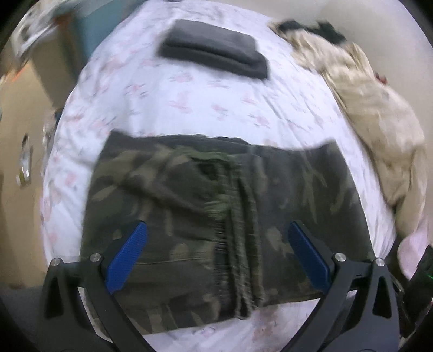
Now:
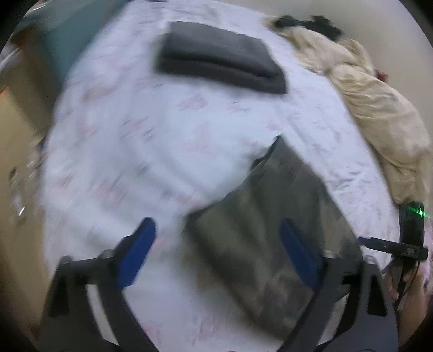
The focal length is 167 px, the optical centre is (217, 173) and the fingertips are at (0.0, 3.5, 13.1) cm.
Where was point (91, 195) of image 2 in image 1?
[91, 127]
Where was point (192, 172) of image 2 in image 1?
[168, 121]
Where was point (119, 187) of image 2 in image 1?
[112, 123]
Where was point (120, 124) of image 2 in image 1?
[124, 86]
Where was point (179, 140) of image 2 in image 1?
[164, 100]
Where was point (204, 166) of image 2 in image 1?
[179, 118]
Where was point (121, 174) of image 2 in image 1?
[116, 116]
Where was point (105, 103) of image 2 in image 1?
[116, 73]
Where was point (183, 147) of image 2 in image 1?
[165, 104]
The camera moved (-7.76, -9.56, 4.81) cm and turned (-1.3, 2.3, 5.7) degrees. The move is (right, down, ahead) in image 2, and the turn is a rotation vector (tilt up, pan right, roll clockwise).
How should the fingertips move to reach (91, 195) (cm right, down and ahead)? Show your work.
Same point in image 1: (91, 127)
Lens distortion: too large to triangulate
Depth by eye ≈ 17.8 cm
Right of the camera ≈ -17.2 cm
Down from the camera ≈ 2.9 cm
Offset = (right, down, depth) - fingertips = (-17.2, 2.9, 17.8) - (0.0, 3.5, 13.1) = (-17.2, -0.6, 4.7) cm
Between the fingers? no
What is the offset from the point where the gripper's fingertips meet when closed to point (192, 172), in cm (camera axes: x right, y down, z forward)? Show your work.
Same point in image 1: (168, 121)
Lens distortion: too large to triangulate
Depth by eye ≈ 24.1 cm
Right of the camera = (x - centre x) * depth / focal length = (192 - 217) * 24.1 / 167 = -3.6 cm
Down from the camera = (y - centre y) * depth / focal length = (172 - 173) * 24.1 / 167 = -0.1 cm
Offset = (right, down, depth) - fingertips = (-3.6, -0.1, 24.1) - (0.0, 3.5, 13.1) = (-3.6, -3.6, 11.0) cm
Between the fingers? no
